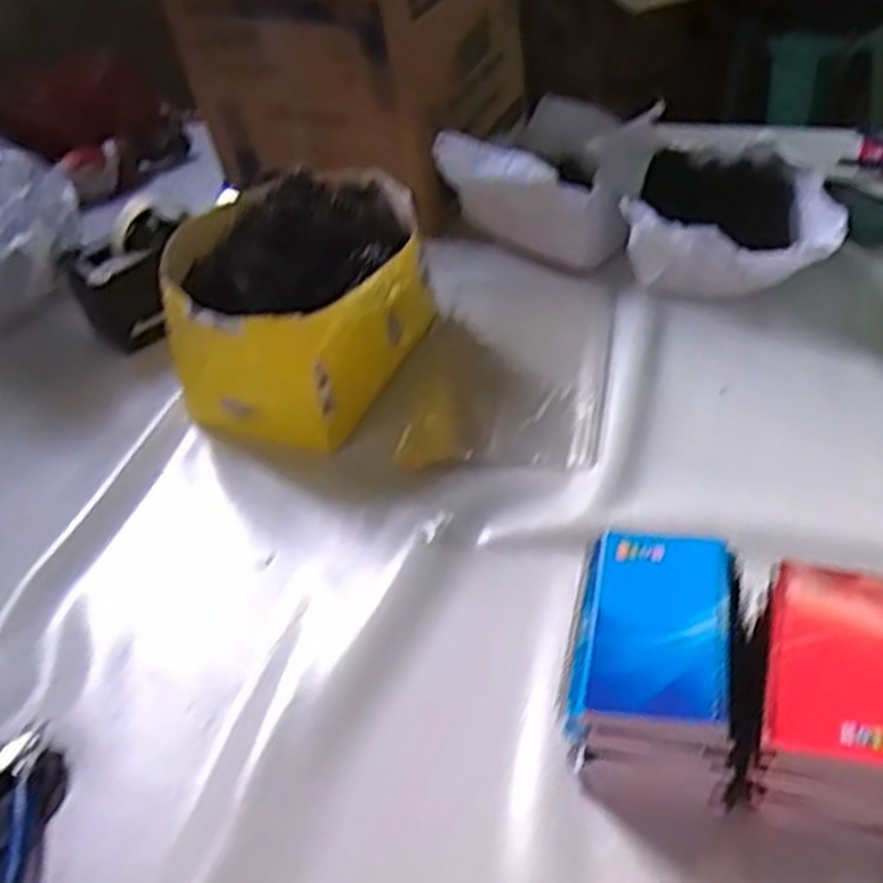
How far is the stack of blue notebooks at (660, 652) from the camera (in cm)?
59.7
